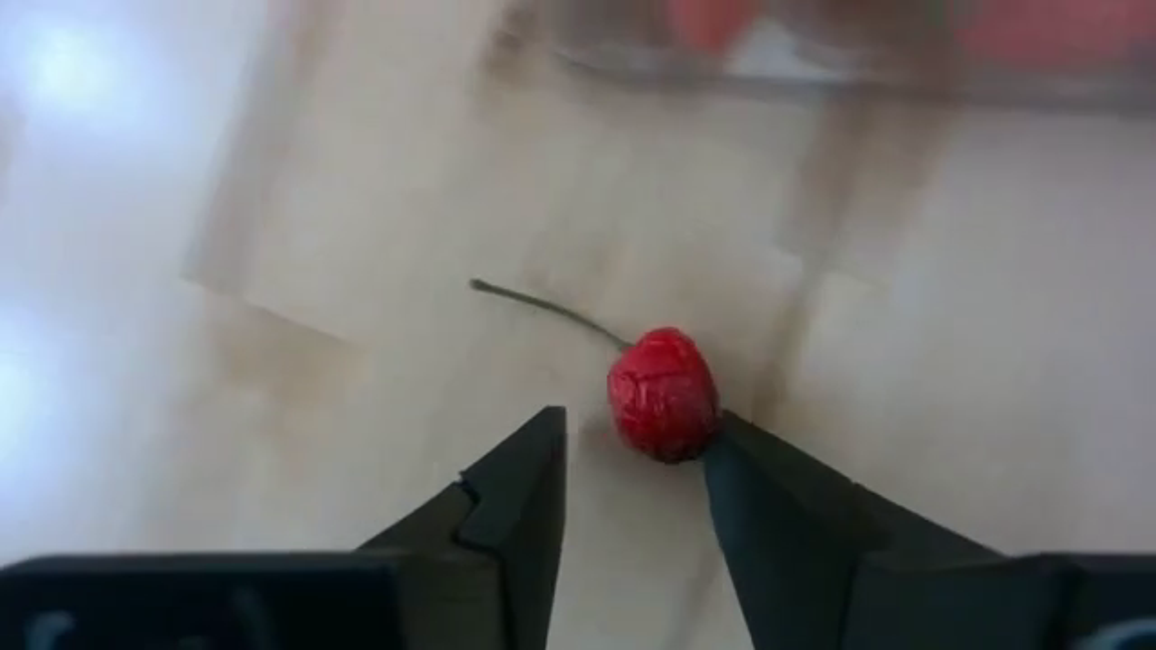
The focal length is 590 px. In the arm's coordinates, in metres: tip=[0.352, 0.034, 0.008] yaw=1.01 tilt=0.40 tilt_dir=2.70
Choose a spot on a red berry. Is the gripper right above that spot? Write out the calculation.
Red berry: at (660, 392)
Where the gripper would land: (636, 432)
Gap right in the picture ≈ 0.003 m
Gap up in the picture ≈ 0.008 m
Picture right, in the arm's axes = (cos(yaw), sin(yaw)) = (cos(1.01), sin(1.01)) = (0.532, 0.847)
Picture up, in the arm's axes = (-sin(yaw), cos(yaw)) = (-0.847, 0.532)
Move = gap right × picture right + gap up × picture up = 0.003 × (0.532, 0.847) + 0.008 × (-0.847, 0.532) = (-0.005, 0.007) m
Goal = tip + move = (0.352, 0.034) + (-0.005, 0.007) = (0.347, 0.041) m
Length of the move = √((-0.005)² + 0.007²) = 0.009 m
Lined up (within 0.02 m)? 0.009 < 0.02, so yes
